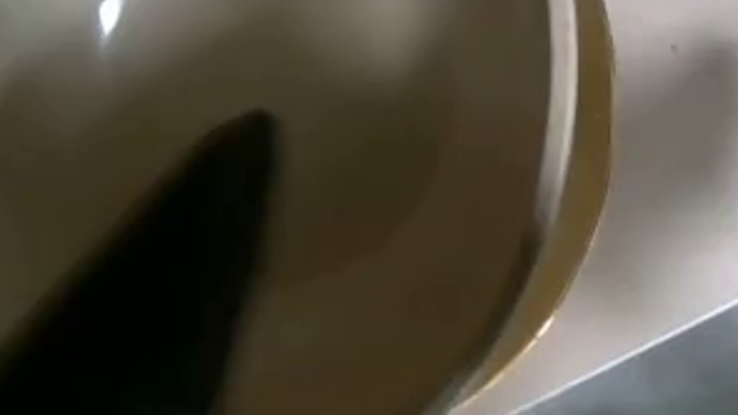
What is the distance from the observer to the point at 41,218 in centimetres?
19.3

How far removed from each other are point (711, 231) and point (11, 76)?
0.15 metres

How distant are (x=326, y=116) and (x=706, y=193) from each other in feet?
0.27

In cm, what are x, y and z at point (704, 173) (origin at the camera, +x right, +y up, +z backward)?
(6.9, 0.7, -16.0)

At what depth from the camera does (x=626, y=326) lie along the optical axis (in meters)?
0.17

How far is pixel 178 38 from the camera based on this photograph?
0.19 metres

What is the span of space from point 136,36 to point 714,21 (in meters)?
0.12

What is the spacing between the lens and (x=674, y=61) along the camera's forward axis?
0.16 metres

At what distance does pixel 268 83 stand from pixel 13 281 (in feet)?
0.22

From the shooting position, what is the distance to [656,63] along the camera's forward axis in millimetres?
159

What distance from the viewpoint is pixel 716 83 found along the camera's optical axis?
155 mm

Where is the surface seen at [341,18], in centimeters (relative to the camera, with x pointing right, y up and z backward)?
(-0.5, 3.9, -17.2)

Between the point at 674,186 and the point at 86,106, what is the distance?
129mm

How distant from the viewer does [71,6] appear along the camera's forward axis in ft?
0.61

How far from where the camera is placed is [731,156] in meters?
0.16

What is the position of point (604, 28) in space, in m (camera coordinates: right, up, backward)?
(0.048, 0.037, -0.160)

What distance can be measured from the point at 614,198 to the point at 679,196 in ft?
0.04

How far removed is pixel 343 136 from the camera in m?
0.18
